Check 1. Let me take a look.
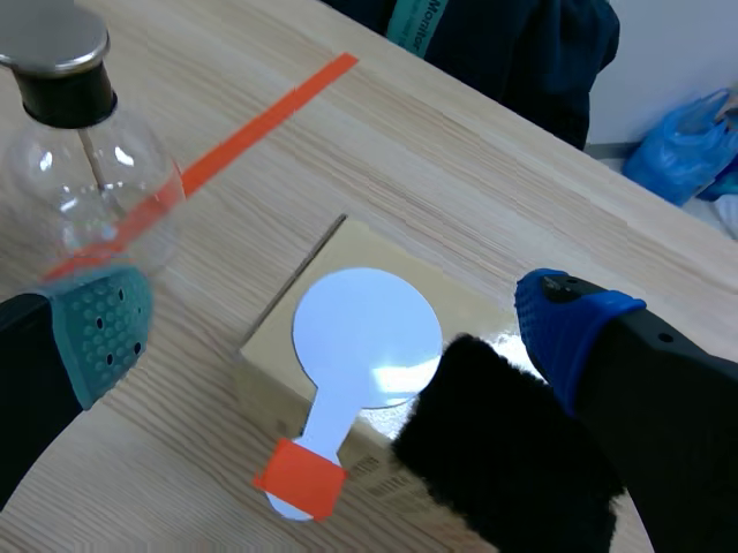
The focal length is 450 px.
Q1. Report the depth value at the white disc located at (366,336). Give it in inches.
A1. 8.2 in

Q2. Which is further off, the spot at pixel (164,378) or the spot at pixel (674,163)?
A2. the spot at pixel (674,163)

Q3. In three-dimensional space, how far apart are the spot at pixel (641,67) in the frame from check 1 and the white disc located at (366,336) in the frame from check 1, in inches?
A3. 66.5 in

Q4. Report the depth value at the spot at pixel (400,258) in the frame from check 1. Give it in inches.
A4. 9.3 in

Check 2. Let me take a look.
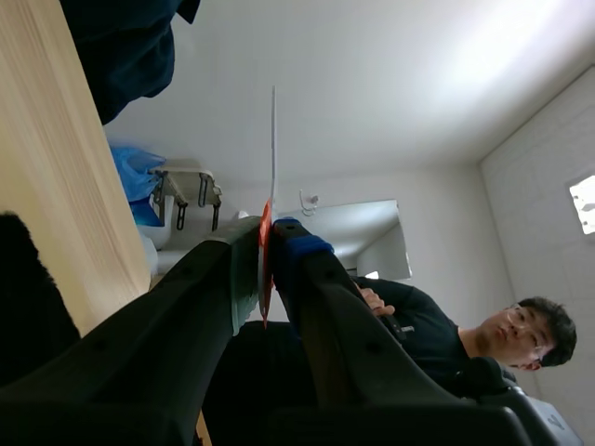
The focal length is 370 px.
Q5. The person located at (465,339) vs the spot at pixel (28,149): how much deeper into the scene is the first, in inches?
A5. 28.4 in

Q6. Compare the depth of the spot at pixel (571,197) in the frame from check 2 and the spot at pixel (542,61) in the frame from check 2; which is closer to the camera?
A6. the spot at pixel (542,61) in the frame from check 2

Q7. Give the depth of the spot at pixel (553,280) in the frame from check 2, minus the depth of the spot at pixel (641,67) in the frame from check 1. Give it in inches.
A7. 27.7 in

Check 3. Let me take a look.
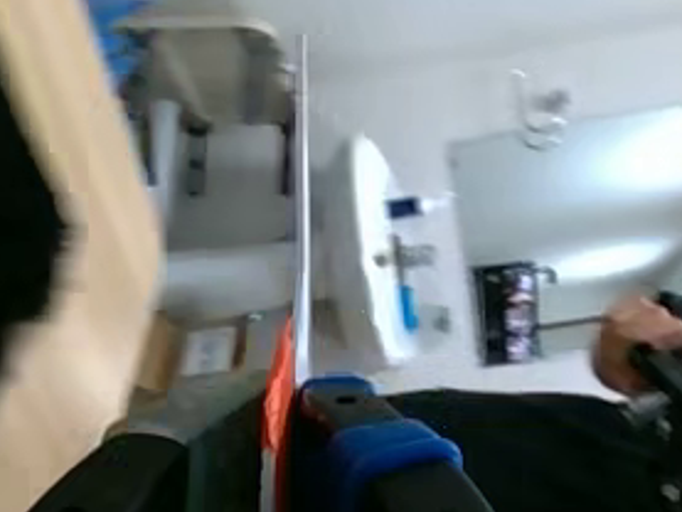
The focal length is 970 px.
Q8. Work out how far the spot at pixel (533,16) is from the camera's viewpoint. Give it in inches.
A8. 98.1 in

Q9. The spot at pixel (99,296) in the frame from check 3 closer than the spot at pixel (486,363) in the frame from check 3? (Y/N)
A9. Y

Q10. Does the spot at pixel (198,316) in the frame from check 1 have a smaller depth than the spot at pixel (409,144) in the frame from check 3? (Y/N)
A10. Y

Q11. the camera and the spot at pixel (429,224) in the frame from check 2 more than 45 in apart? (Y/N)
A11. Y

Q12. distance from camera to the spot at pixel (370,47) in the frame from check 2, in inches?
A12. 58.4 in

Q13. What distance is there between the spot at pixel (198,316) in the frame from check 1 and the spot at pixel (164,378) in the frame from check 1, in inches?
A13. 1.8 in

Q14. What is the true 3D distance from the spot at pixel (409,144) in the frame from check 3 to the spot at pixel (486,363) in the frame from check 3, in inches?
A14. 25.7 in

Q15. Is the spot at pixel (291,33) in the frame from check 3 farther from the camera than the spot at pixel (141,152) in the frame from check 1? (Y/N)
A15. Y

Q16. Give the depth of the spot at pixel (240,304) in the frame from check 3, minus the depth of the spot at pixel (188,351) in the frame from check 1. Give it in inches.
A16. 91.1 in

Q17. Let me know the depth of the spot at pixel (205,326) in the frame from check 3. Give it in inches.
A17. 96.6 in

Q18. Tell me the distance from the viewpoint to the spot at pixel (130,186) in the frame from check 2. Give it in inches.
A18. 75.5 in

